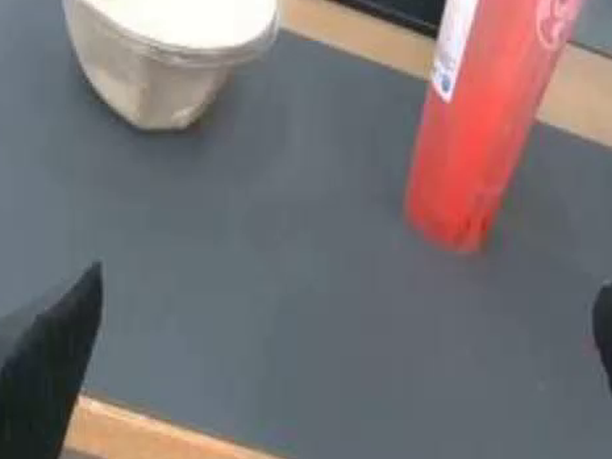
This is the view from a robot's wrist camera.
Q1. Compared to the surface at 116,374, how much farther from the lens is the cup at 508,40? In m, please. Digits only.
A1. 0.078

Q2. How far does the surface at 367,347 lie from the point of view of this shot? In m, please. Digits only.
A2. 0.317

Q3. depth of the surface at 323,155
In m, please. Digits only.
A3. 0.443

